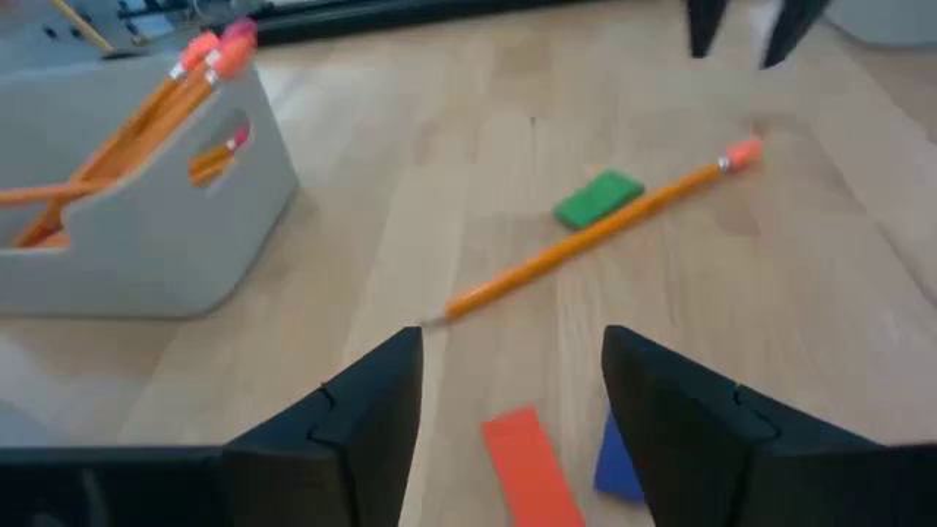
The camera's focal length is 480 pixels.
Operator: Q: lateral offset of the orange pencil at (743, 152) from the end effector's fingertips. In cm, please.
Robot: right by 13.3 cm
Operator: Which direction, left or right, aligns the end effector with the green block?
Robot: right
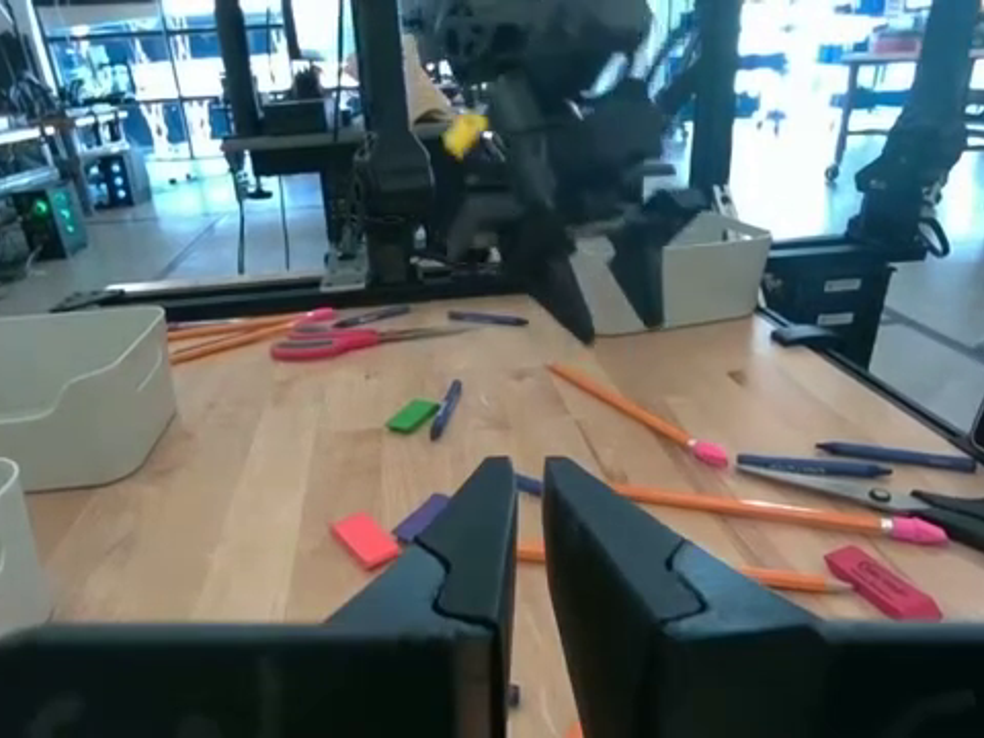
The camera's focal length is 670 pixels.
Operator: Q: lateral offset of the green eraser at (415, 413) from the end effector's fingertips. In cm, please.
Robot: left by 5.1 cm
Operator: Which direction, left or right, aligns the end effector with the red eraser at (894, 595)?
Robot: right
